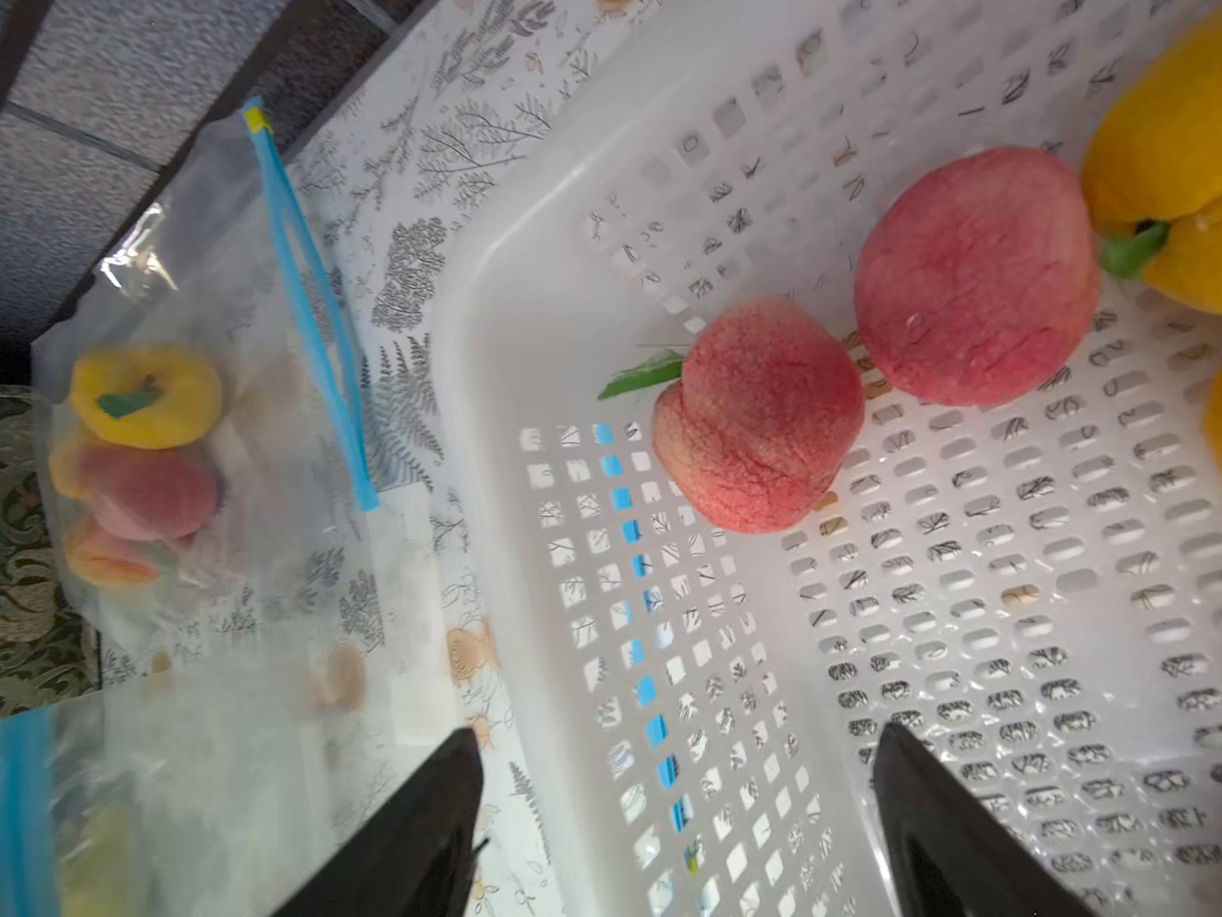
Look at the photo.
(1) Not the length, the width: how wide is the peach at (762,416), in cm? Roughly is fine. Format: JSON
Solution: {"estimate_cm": 6}
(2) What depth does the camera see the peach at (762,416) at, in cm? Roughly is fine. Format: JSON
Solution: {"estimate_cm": 14}
